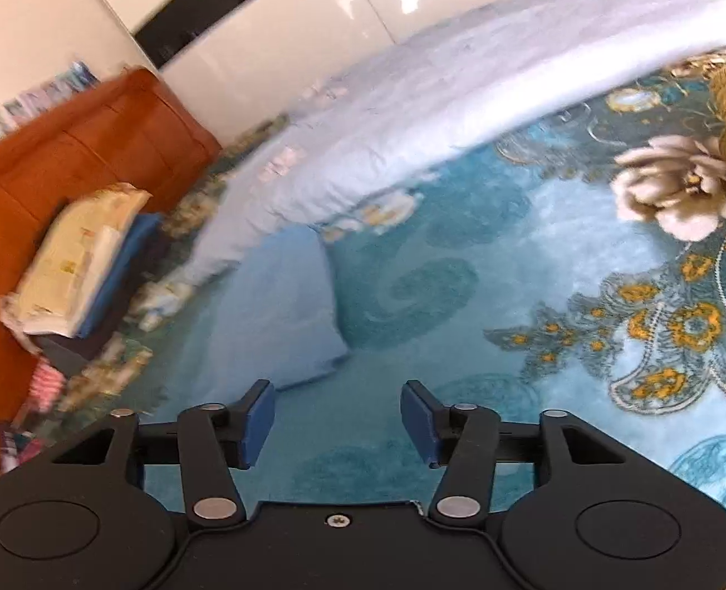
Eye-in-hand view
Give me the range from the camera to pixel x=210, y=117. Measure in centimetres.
About 189.6 cm.
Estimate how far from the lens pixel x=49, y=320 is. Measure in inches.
About 26.1 in.
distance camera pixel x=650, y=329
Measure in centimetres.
About 21.6 cm.
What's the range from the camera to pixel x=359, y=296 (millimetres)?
About 424 mm.
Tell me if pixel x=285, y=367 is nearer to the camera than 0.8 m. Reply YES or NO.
YES.
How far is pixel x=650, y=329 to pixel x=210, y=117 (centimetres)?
About 214.9 cm.
